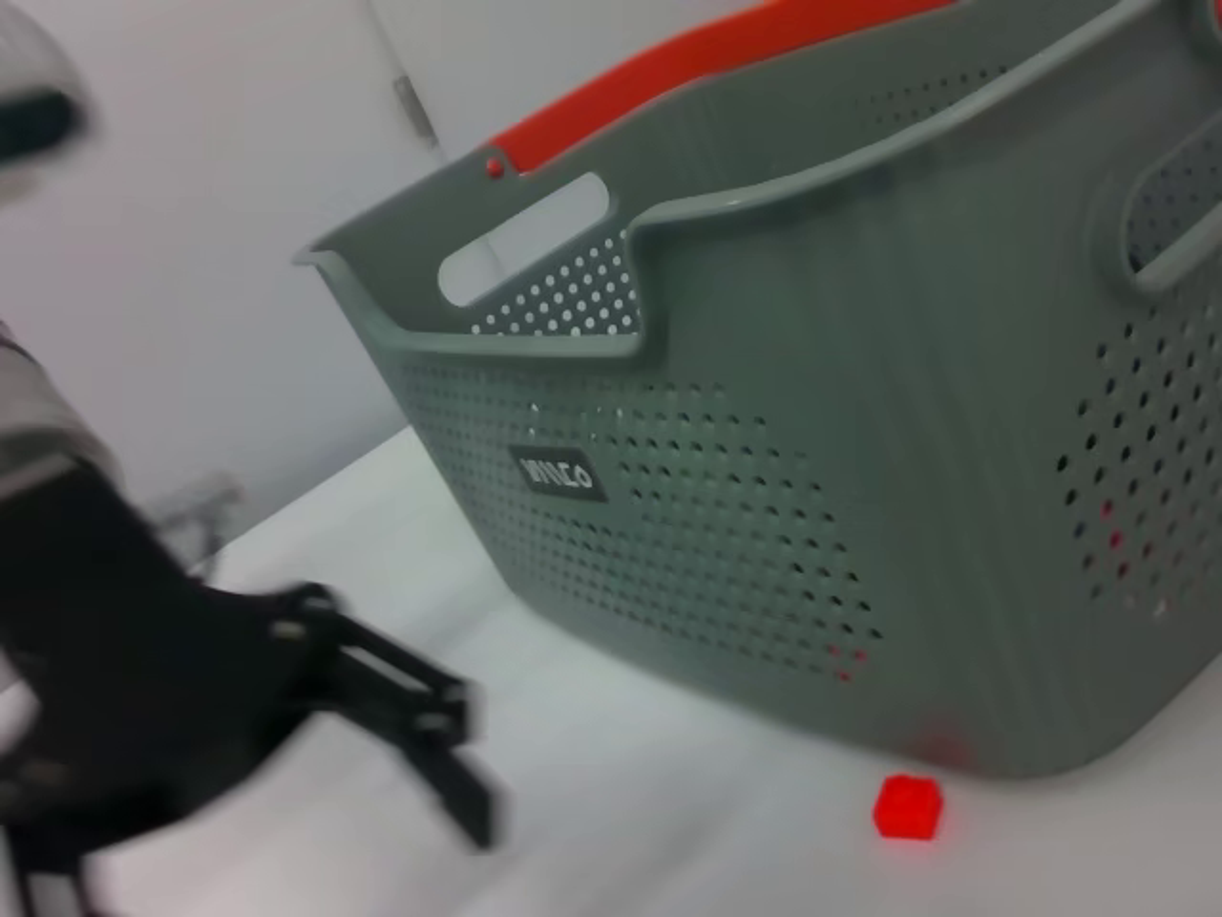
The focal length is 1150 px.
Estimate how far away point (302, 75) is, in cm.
84.6
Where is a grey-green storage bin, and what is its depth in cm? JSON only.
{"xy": [846, 440], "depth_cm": 29.4}
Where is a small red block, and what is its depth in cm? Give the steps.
Pixel: (905, 810)
Edges: (876, 805), (940, 810)
Size in pixels = sqrt((940 - 876)^2 + (810 - 805)^2) = 64 px
Real size: about 1.8 cm
Depth = focal length * real size / size in pixels = 1150 * 1.8 / 64 = 32.3 cm
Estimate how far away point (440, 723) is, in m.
0.320
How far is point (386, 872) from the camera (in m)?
0.434
